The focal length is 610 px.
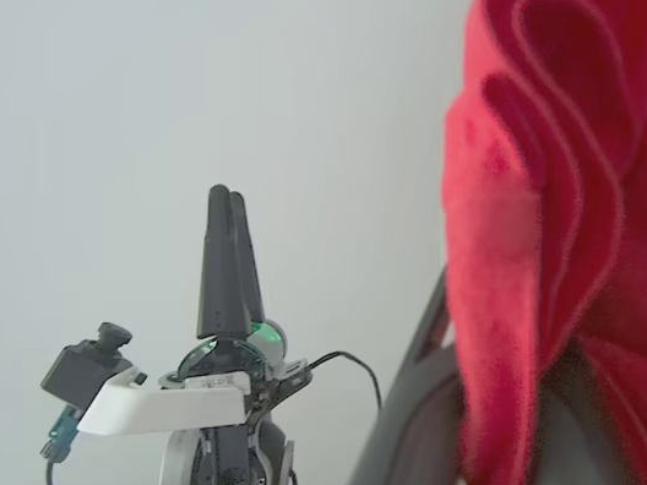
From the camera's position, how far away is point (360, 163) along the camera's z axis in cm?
84.1

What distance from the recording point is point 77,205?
882 mm

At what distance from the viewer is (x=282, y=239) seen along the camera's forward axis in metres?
0.86

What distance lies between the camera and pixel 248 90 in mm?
850

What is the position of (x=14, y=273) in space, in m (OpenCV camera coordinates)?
(-0.389, 0.039, 0.900)

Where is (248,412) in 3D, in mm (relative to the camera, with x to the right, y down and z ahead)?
(-40, 94, 355)

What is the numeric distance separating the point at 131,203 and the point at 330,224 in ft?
0.84

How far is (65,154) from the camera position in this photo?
87.6cm

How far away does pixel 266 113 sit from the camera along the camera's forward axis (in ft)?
2.79

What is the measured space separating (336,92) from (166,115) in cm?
22.2

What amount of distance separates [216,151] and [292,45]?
17.5cm

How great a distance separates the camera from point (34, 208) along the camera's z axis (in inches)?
34.91

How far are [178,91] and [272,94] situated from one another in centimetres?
12.0

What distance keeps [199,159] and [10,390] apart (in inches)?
15.61

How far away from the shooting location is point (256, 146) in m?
0.86

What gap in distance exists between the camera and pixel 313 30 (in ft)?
2.74

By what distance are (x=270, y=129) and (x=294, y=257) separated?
178 millimetres

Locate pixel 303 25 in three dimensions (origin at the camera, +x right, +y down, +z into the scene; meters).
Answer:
(-0.025, -0.295, 0.836)
